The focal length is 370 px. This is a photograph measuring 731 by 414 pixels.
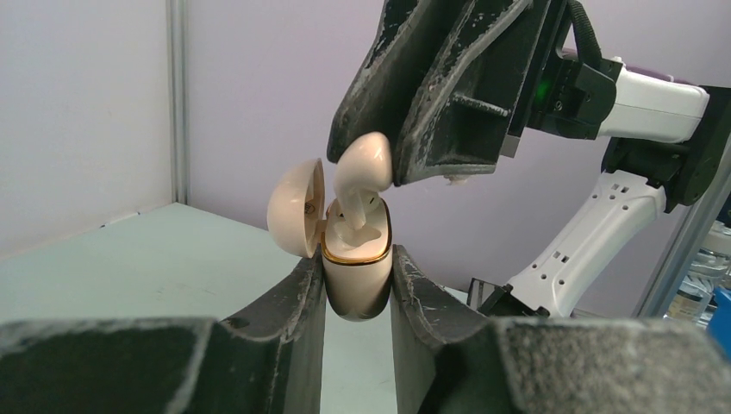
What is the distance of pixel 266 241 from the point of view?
30.74 inches

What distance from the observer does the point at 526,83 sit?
16.1 cm

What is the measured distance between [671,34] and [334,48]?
55.4cm

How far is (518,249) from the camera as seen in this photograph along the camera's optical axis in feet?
2.354

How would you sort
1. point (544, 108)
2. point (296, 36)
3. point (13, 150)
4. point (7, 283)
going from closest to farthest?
point (544, 108) < point (7, 283) < point (13, 150) < point (296, 36)

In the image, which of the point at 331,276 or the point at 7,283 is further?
the point at 7,283

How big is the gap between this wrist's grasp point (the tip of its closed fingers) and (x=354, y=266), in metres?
0.040

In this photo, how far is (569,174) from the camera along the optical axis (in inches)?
25.70

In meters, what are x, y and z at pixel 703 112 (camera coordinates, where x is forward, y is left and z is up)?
(0.360, -0.330, 0.094)

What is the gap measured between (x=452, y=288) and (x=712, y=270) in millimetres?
462

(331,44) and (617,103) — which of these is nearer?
(617,103)

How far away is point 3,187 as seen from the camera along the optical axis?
0.570 meters

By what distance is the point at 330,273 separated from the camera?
115 mm

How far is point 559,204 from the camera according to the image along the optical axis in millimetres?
671

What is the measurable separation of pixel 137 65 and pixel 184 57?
108 mm

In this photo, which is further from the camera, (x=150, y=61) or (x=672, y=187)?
(x=150, y=61)

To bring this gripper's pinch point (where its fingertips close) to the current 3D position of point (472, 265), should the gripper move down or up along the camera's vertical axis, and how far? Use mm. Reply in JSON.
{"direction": "down", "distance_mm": 99}

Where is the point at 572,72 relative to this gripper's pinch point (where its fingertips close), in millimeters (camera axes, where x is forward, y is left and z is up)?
(83, -132, 103)

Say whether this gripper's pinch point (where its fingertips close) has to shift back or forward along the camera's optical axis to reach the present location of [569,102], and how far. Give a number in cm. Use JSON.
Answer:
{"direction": "forward", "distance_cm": 9.4}

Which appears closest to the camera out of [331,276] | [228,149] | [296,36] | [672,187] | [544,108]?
[331,276]

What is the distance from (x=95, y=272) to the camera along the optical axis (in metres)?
0.589

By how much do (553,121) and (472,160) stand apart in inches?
5.58

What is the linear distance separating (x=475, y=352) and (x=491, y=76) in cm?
12.5

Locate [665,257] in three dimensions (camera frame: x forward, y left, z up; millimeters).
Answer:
(641, -519, -87)

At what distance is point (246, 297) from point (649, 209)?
555mm

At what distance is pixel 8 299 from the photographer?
1.659ft

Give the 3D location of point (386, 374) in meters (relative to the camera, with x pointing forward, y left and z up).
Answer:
(0.487, -0.024, -0.220)
